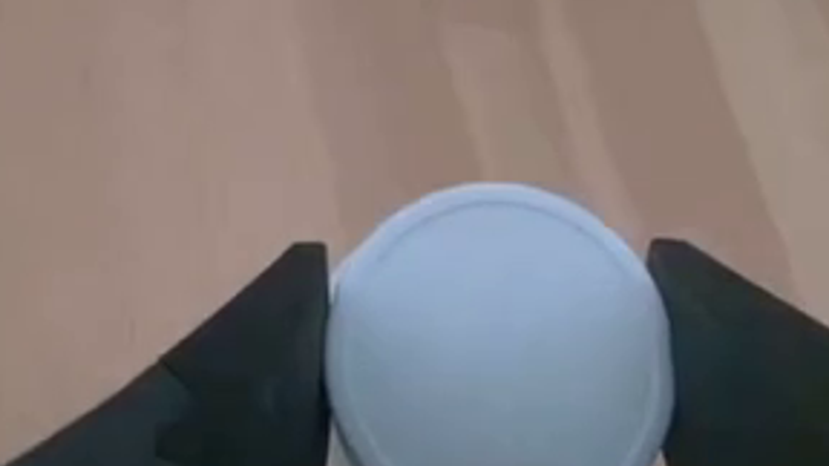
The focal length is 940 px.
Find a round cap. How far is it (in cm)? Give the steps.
Position in the image: (499, 378)
Opposite edges: (326, 363), (669, 363)
Apparent size = 669 - 326 = 343 px
Real size: about 3.4 cm
Depth = focal length * real size / apparent size = 940 * 3.4 / 343 = 9.3 cm
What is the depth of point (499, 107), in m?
0.315
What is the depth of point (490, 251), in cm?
10.0
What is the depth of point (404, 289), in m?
0.099
